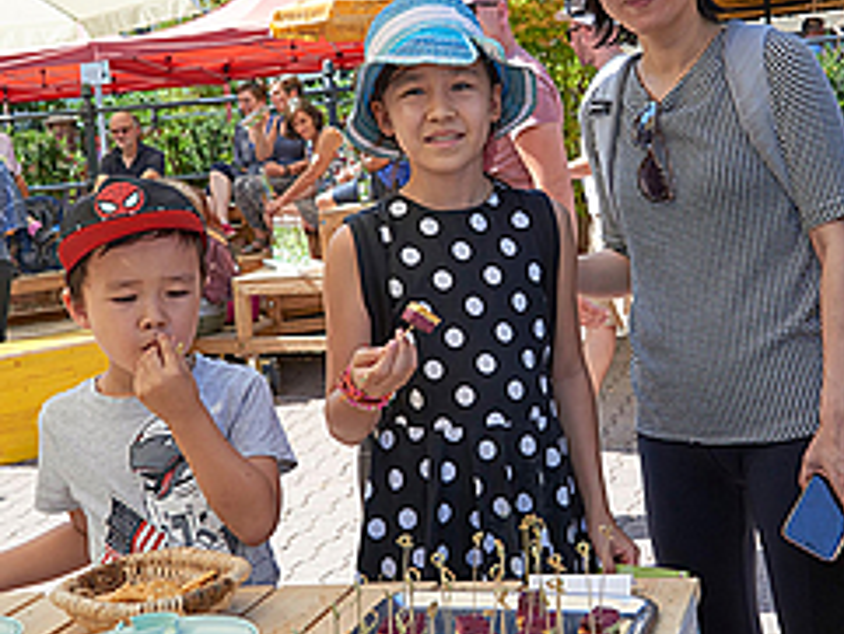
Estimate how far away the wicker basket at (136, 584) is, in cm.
187.8
